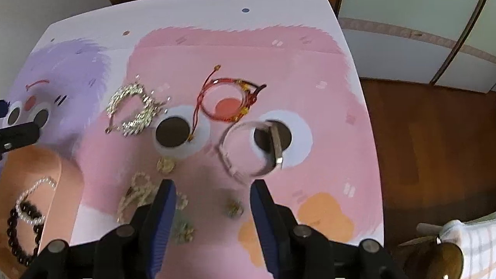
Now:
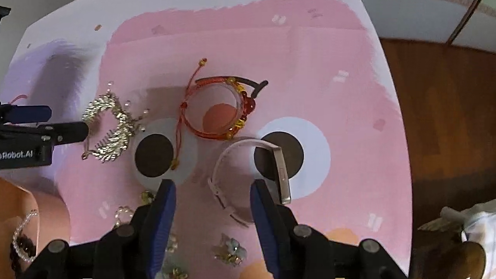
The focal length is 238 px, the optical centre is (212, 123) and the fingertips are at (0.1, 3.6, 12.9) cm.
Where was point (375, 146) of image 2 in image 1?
[348, 135]
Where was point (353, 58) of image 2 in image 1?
[332, 73]
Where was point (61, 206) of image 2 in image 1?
[76, 173]
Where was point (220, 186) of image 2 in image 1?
[226, 155]
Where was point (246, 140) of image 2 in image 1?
[248, 123]
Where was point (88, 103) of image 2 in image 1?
[116, 89]
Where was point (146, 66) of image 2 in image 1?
[170, 66]
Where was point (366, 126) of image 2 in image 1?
[340, 121]
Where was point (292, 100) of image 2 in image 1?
[284, 99]
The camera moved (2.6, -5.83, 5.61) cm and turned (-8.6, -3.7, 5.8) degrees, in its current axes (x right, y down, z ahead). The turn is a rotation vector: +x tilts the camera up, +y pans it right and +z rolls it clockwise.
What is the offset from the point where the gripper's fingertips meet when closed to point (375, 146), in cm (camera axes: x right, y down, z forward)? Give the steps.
In image 1: (348, 135)
Lens distortion: too large to triangulate
Estimated depth ≈ 16.9 cm
Right of the camera ≈ 14.0 cm
Down from the camera ≈ 1.9 cm
From the fingertips = (right, down, depth) - fingertips = (14.0, 1.9, 16.9) - (0.1, 3.6, 12.9) = (13.9, -1.7, 4.0) cm
Between the fingers? no
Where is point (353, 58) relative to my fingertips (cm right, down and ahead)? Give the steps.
In image 1: (332, 73)
Lens distortion: large, but it mostly cancels out here
Corrected for the turn = (332, 73) rotated by (8.6, 3.7, -5.8) degrees = (350, 18)
Shift in y = 18 - 58 = -40 px
Pixels from centre = 18 - 123 = -105 px
Depth = (focal length × move down - pixels from centre × move ahead) / shift = (238 × (-5.83) - (-105) × 5.61) / (-40) = (-1387.54 - (-589.05)) / (-40) = -798.49 / (-40) = 20.0 cm
Right of the camera ≈ 14.1 cm
Down from the camera ≈ -6.5 cm
From the fingertips = (right, down, depth) - fingertips = (14.1, -6.5, 20.0) - (0.1, 3.6, 12.9) = (14.0, -10.1, 7.1) cm
Between the fingers? no
